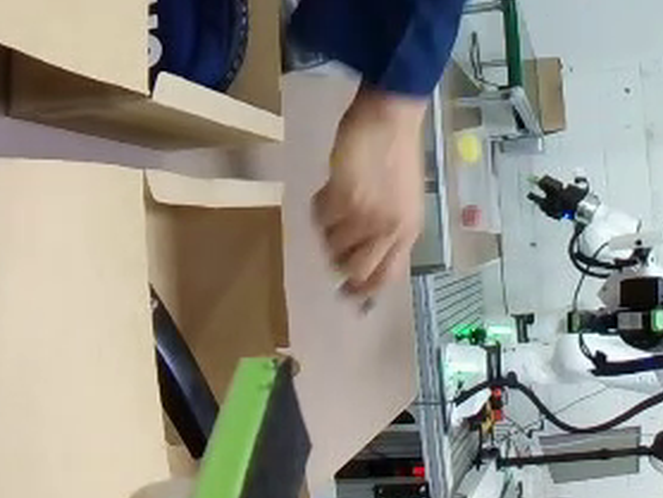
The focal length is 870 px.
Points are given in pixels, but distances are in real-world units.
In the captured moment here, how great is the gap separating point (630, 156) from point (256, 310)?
10.238 feet

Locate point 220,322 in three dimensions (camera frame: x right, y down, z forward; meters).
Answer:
(-0.077, 0.051, 0.590)

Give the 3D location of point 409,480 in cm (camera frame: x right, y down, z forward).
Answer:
(19.7, 64.2, 233.9)

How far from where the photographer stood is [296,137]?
824mm

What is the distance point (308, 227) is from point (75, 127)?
1.316 feet

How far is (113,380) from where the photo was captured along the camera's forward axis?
0.36 m

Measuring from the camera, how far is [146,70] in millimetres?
401

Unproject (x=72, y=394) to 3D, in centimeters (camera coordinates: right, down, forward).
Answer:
(-10.4, 5.9, 33.4)

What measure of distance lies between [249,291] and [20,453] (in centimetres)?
29.0

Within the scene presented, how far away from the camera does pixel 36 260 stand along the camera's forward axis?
1.048 ft

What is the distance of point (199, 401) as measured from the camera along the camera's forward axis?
0.52 m

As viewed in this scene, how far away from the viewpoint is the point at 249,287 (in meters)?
0.58

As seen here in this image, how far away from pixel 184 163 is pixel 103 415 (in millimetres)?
289

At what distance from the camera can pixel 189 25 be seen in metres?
0.49

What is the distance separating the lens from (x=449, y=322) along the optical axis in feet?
7.45

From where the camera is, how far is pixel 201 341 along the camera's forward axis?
59.6 centimetres
